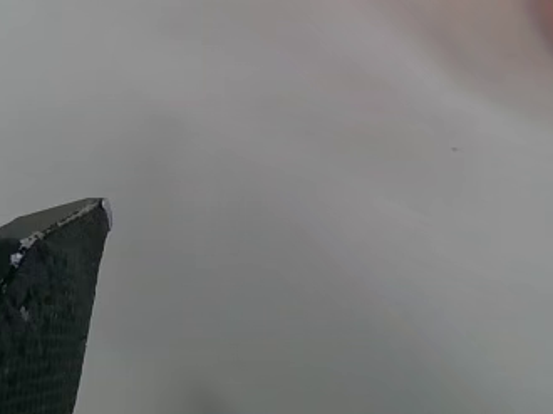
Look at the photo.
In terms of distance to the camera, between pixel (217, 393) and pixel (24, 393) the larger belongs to pixel (217, 393).
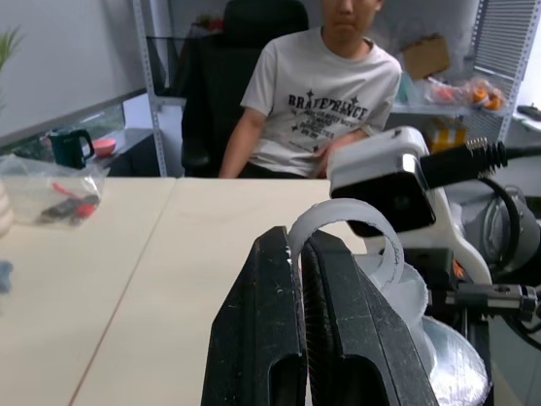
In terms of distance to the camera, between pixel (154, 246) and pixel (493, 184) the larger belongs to pixel (154, 246).
